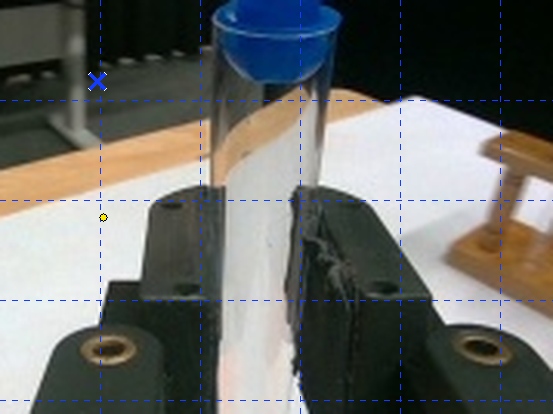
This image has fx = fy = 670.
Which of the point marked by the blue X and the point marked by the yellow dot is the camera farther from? the point marked by the blue X
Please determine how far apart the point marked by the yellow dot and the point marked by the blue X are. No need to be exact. about 202 cm
